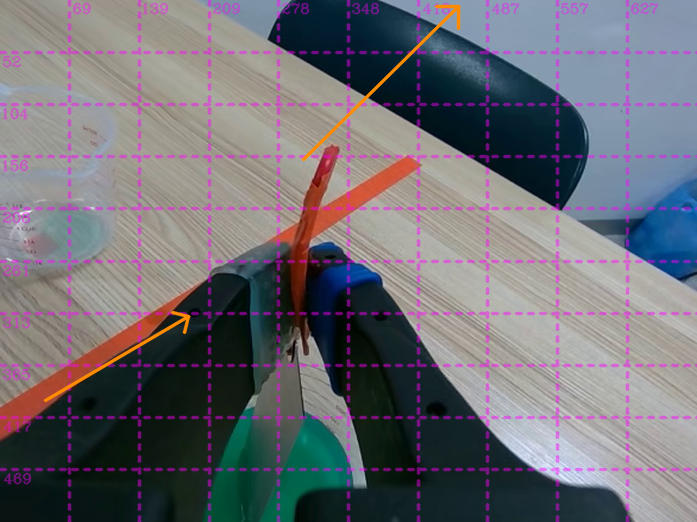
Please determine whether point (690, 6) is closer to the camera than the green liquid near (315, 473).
No.

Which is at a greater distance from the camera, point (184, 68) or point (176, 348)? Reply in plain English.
Of the two, point (184, 68) and point (176, 348), the farther is point (184, 68).

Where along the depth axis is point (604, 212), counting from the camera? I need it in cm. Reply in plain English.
From the lens, point (604, 212) is about 163.0 centimetres away.

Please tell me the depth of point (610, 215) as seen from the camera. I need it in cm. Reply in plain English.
The camera is separated from point (610, 215) by 165.8 centimetres.

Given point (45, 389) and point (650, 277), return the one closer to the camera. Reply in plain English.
Of point (650, 277) and point (45, 389), the one nearer the lens is point (45, 389).

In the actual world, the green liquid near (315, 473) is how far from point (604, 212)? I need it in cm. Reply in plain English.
The segment joining the green liquid near (315, 473) and point (604, 212) has a length of 169.0 centimetres.

